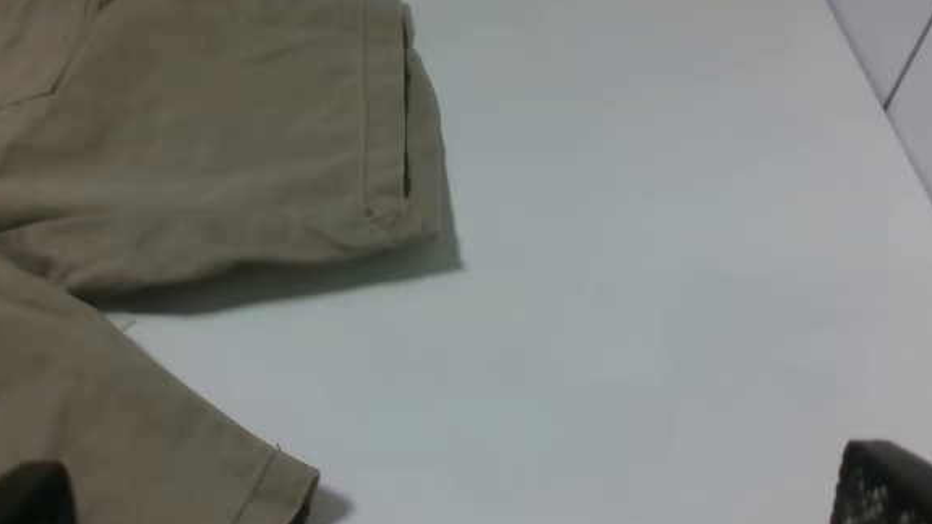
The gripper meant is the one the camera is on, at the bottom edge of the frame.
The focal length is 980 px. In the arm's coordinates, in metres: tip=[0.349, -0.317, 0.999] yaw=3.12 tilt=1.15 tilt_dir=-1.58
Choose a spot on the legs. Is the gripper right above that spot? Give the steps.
Legs: pixel (227, 124)
Spot straight below the gripper: below the image
Error right in the image ≈ -0.103 m
Error up in the image ≈ 0.371 m
Image right, in the arm's axes = (cos(yaw), sin(yaw)) = (cos(3.12), sin(3.12)) = (-1.000, 0.022)
Image up, in the arm's axes = (-sin(yaw), cos(yaw)) = (-0.022, -1.000)
Move = error right × image right + error up × image up = -0.103 × (-1.000, 0.022) + 0.371 × (-0.022, -1.000) = (0.095, -0.373) m
New position = tip + move = (0.349, -0.317) + (0.095, -0.373) = (0.444, -0.690) m
Length of the move = √(0.095² + (-0.373)²) = 0.385 m
Lined up (within 0.02 m)? 0.385 ≥ 0.02, so no
